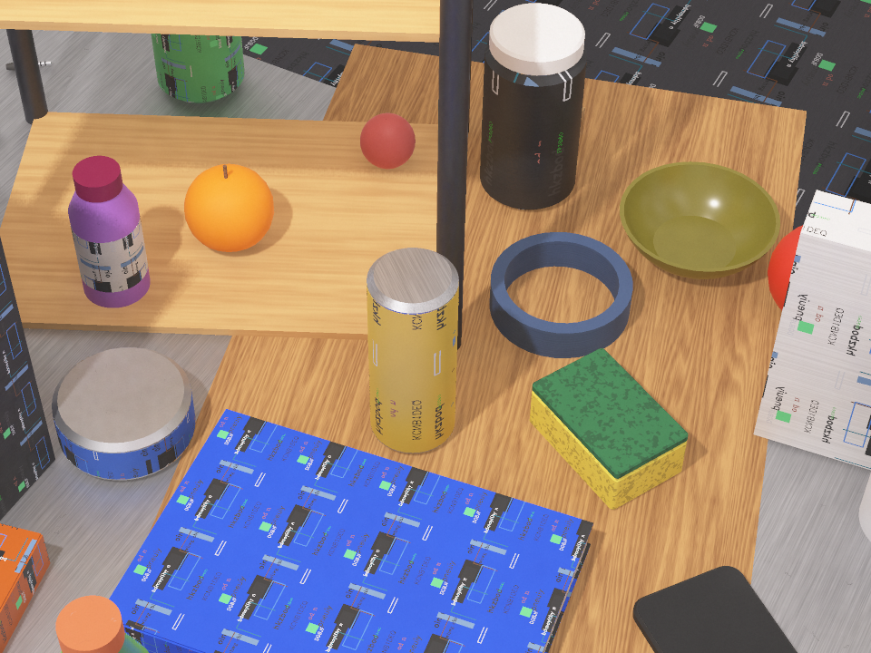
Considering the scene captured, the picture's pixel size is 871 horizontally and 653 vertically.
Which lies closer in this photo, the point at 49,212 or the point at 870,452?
the point at 870,452

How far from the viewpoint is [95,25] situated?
36.66 inches

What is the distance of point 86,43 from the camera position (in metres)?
1.324

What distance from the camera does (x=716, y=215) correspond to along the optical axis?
1187mm

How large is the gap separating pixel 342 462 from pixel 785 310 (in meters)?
0.276

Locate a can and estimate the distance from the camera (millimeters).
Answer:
(412,348), 971 millimeters

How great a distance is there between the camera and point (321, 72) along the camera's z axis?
2529mm

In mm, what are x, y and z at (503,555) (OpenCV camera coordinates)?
(39, 132, 968)

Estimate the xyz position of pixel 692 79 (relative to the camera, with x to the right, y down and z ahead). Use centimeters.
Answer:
(38.5, -37.0, 252.6)

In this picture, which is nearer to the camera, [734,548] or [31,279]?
[734,548]

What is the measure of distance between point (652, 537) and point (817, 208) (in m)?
0.219

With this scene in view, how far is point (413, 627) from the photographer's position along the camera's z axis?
3.067 feet

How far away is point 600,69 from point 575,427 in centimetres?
159.9

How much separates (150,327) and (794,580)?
442mm

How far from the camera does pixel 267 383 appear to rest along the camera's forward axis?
108.5 cm

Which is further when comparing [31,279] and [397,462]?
[31,279]

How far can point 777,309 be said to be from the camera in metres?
1.134

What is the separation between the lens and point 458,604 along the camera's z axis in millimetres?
945
